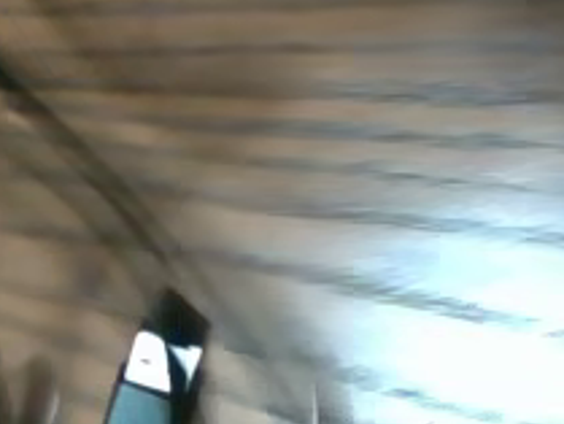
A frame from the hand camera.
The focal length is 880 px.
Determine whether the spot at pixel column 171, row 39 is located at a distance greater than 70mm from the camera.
yes
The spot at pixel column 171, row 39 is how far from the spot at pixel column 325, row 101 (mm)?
29mm
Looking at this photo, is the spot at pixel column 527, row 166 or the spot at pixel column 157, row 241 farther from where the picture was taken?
the spot at pixel column 157, row 241
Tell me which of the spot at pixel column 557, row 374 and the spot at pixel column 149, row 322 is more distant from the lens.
the spot at pixel column 149, row 322
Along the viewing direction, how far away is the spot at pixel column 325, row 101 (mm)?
140mm
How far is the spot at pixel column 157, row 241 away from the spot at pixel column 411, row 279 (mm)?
48mm
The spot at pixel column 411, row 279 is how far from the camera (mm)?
145mm
